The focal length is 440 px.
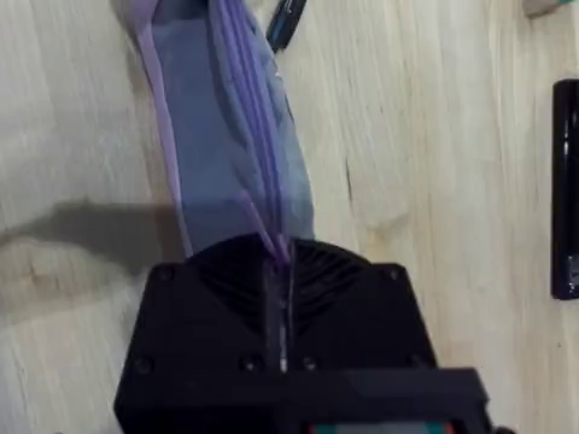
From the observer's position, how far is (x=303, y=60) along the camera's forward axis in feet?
0.986

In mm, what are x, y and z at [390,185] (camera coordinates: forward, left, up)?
(329, -74, 24)

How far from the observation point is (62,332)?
10.35 inches

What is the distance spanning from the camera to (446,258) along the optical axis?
0.349 metres

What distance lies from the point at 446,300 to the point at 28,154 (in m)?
0.310

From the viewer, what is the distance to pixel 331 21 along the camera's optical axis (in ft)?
1.001

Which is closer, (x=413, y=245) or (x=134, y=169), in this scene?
(x=134, y=169)

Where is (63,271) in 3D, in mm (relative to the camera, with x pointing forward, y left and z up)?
(261, 136, -33)

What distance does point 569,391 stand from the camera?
15.78 inches

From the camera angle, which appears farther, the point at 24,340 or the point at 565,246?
the point at 565,246

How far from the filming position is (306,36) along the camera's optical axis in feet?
0.985

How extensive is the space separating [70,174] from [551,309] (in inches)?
15.47

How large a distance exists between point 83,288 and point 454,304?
271mm

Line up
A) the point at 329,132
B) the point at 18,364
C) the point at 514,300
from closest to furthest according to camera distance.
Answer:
the point at 18,364 < the point at 329,132 < the point at 514,300

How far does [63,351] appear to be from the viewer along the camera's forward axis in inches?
10.39

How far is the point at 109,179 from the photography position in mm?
266

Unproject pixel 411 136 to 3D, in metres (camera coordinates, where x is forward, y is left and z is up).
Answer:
(0.332, -0.091, 0.060)

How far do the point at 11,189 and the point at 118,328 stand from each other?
0.104m

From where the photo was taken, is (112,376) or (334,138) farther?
(334,138)

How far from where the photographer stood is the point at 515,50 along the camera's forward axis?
359 millimetres

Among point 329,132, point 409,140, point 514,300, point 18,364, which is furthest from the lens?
point 514,300

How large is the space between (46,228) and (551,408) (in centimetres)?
42.9

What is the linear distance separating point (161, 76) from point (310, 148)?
113mm
